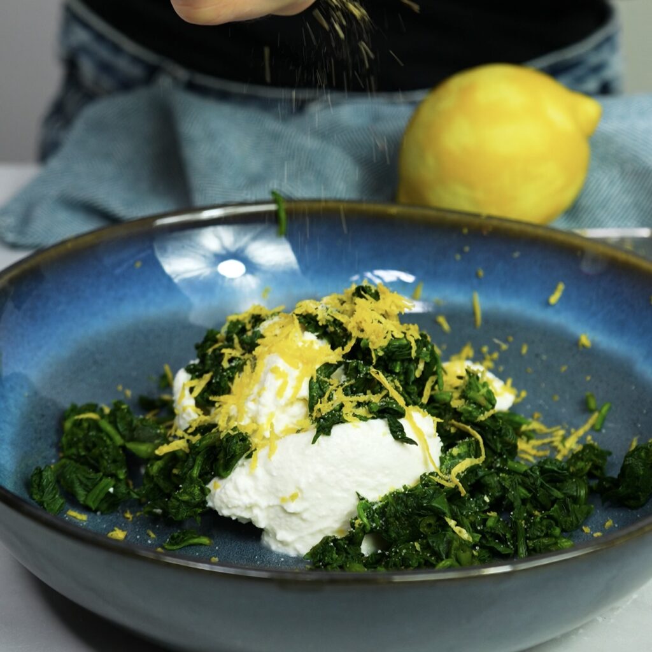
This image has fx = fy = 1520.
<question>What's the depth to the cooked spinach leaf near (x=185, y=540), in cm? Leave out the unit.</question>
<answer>46.8</answer>
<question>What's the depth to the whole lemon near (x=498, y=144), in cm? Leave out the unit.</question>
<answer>64.9</answer>
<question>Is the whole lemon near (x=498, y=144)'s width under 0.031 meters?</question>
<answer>no</answer>
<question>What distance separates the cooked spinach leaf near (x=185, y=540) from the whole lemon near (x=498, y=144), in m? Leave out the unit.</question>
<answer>0.259</answer>
